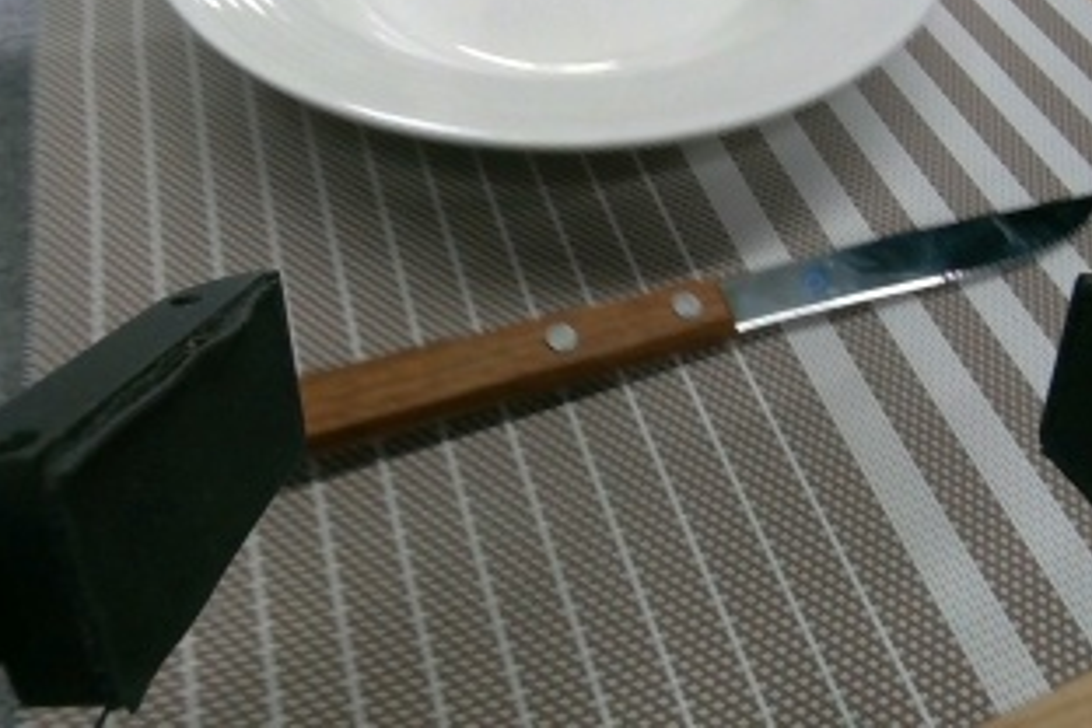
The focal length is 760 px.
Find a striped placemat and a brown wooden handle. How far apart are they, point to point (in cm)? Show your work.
Striped placemat: pixel (764, 533), depth ~ 14.5 cm
Brown wooden handle: pixel (446, 379), depth ~ 14.7 cm
Offset in the image plane ~ 6.8 cm
Depth offset = 14.7 - 14.5 = 0.2 cm
Straight-line distance = sqrt(offset in the image plane**2 + depth offset**2) = sqrt(6.8**2 + 0.2**2) = 6.8 cm
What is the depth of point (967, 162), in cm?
19.9
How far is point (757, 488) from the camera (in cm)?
15.0
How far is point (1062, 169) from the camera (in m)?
0.199
